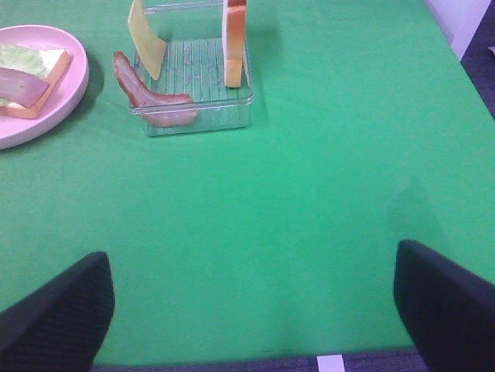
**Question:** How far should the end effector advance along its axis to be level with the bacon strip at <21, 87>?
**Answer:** ~0.359 m

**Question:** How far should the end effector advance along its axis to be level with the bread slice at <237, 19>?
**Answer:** ~0.337 m

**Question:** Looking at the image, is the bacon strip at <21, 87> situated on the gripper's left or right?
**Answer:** left

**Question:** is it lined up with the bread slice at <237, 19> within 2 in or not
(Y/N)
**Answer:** N

